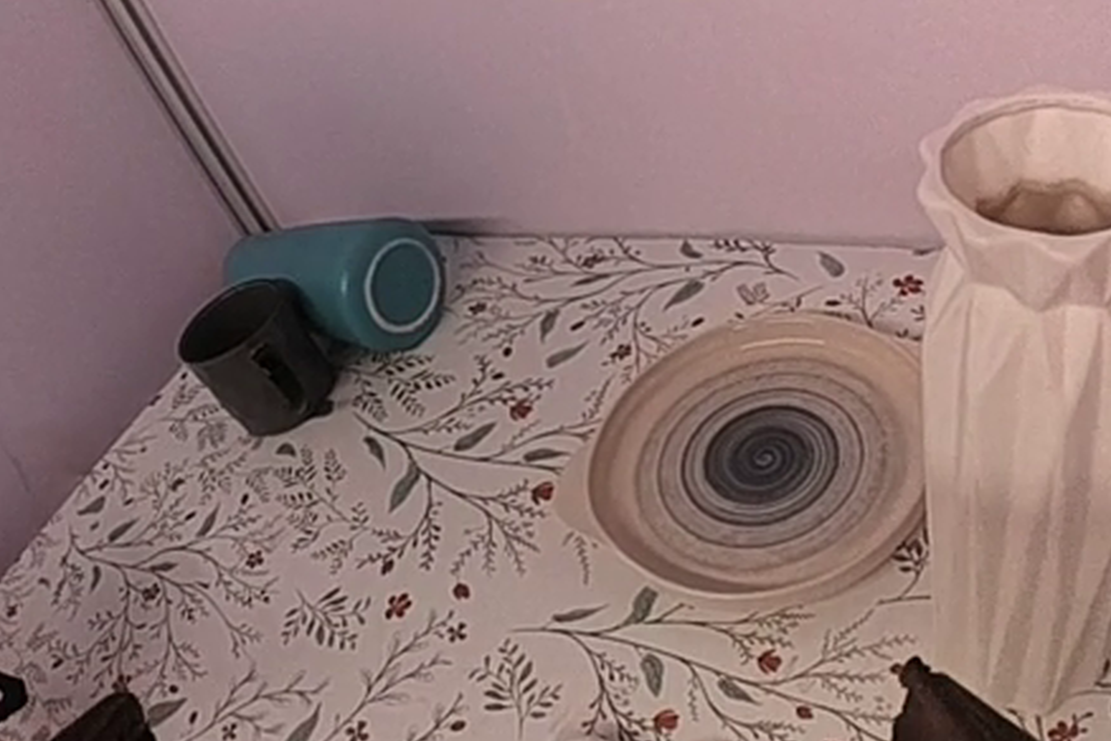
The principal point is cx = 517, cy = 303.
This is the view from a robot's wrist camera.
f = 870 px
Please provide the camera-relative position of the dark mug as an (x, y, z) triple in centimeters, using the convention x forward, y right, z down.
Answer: (57.4, -18.2, 3.1)
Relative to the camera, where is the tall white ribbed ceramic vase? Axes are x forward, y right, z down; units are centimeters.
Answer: (20.1, 14.6, -2.9)
